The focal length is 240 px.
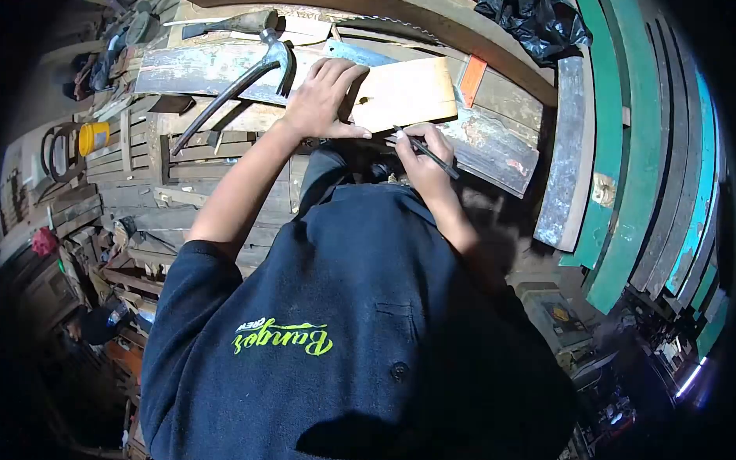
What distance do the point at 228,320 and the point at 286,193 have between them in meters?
1.23

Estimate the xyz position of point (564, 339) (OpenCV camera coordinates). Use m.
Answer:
(1.266, 0.692, 1.036)

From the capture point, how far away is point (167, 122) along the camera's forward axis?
0.37 m

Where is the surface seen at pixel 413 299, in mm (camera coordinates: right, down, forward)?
(40, 61, 202)

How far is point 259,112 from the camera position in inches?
15.78

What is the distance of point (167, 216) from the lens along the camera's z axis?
1284mm

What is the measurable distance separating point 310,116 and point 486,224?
1.35m

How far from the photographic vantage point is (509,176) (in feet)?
1.40

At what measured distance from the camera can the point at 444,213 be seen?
36.0 centimetres

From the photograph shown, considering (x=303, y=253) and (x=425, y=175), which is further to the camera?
(x=425, y=175)

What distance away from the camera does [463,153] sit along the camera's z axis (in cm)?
40.8

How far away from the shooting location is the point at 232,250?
0.28m

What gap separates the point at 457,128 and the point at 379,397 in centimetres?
41.8

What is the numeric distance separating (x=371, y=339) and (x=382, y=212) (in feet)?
0.63

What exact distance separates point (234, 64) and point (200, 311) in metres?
0.40

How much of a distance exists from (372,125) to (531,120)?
0.39m

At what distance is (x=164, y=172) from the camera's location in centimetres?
103.3

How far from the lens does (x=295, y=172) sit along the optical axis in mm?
1278

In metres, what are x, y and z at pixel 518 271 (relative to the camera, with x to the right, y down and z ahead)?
(1.102, 0.294, 1.501)
